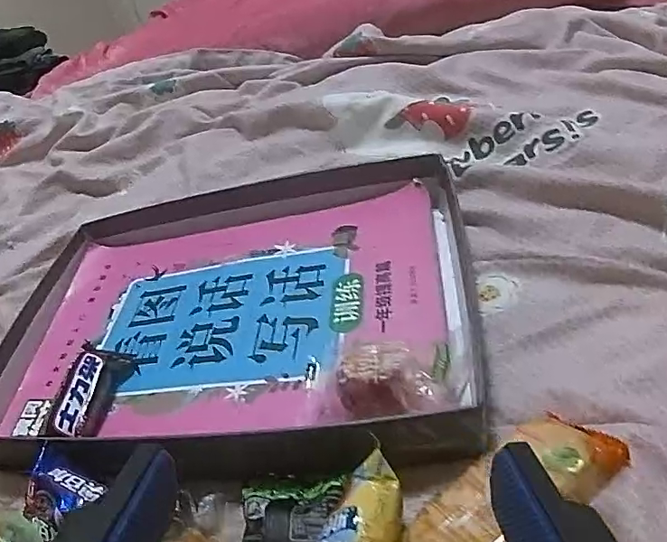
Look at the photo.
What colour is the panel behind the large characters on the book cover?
Blue.
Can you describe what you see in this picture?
An open box holding a book and a couple of wrapped snacks sits on a patterned bedspread, with more snack packets in front of it near the gripper's two fingers.
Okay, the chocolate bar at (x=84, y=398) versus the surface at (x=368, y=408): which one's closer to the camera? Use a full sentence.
Out of the chocolate bar at (x=84, y=398) and the surface at (x=368, y=408), closest to the camera is the surface at (x=368, y=408).
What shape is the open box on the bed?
The open box is rectangular.
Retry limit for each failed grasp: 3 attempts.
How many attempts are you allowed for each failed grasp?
I am allowed 3 attempts for each failed grasp.
